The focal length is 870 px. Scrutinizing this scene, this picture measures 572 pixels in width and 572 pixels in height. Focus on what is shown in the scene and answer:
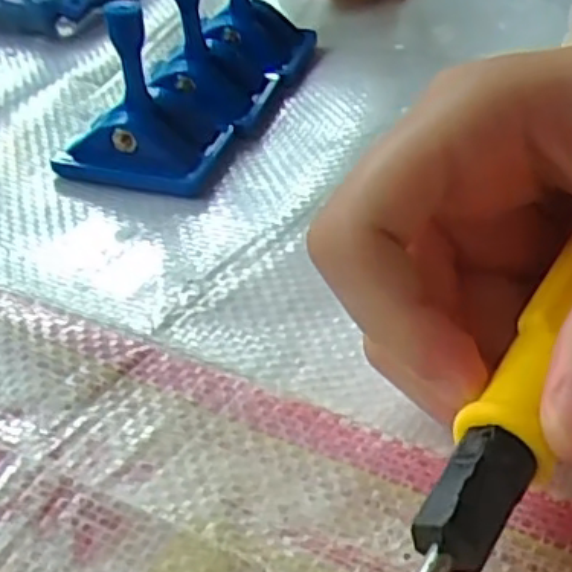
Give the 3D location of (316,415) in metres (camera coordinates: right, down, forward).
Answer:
(0.006, 0.026, 0.173)

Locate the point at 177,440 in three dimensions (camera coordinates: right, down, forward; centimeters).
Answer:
(-2.1, 3.0, 17.1)

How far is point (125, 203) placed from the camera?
244mm

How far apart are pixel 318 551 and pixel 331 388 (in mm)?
40

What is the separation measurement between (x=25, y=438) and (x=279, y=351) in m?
0.055

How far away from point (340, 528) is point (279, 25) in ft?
0.650

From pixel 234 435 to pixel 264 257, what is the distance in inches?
2.23

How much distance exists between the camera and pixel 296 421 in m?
0.173

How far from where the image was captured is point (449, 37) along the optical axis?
0.310m

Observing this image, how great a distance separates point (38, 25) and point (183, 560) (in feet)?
0.773

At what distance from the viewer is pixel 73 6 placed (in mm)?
325

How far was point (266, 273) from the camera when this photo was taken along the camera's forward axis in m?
0.210

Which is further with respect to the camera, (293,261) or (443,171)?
(293,261)

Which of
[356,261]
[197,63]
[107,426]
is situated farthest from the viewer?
[197,63]

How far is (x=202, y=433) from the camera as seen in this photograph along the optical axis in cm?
17.3

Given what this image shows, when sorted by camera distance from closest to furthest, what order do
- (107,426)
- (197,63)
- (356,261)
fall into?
(356,261), (107,426), (197,63)

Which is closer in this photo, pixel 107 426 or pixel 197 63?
pixel 107 426

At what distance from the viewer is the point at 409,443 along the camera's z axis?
16.7cm

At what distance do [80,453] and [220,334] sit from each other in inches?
1.66

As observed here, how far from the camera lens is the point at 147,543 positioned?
0.152 metres

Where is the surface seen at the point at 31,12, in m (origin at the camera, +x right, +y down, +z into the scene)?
(-0.092, -0.098, 0.321)

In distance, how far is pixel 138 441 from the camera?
0.560 ft

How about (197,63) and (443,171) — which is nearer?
(443,171)
